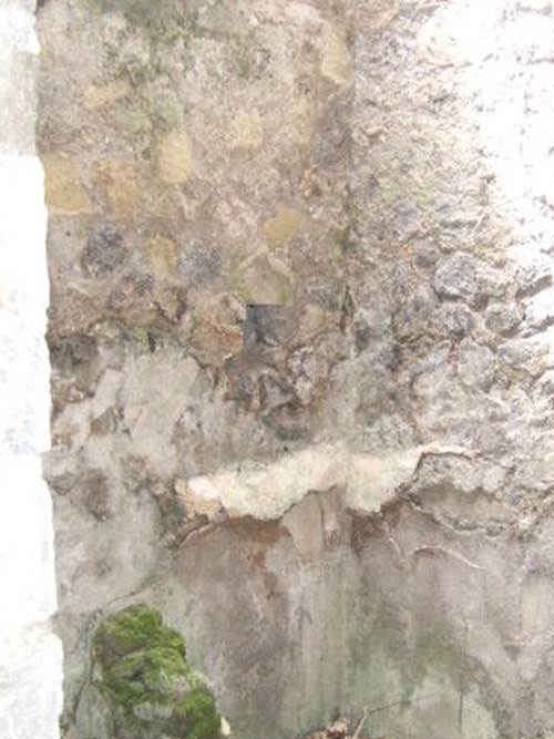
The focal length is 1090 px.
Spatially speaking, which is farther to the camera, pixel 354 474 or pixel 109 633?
pixel 354 474

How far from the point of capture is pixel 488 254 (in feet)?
10.5

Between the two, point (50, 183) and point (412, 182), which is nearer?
point (50, 183)

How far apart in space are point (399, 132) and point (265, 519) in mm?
1265

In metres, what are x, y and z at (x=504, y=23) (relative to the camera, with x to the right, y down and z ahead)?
(0.64, -0.97, 3.12)

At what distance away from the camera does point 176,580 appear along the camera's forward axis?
3138mm

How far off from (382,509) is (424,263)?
80cm

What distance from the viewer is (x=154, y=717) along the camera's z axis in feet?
9.19

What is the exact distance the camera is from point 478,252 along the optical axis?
3.24 m

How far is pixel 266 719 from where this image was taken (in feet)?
11.4

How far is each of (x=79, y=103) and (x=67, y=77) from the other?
0.07m

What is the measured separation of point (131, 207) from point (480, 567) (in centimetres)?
149

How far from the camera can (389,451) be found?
11.5 ft

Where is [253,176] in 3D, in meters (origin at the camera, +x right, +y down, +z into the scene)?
(-0.07, -0.57, 3.31)

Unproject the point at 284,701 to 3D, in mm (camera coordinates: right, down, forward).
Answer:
(23, 1090, 3530)

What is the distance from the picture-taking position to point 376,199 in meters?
3.50

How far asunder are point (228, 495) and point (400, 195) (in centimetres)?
108

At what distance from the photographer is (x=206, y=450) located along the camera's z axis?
10.6 ft

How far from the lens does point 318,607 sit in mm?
3607

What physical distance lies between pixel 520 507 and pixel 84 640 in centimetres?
130

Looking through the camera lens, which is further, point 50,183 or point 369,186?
point 369,186
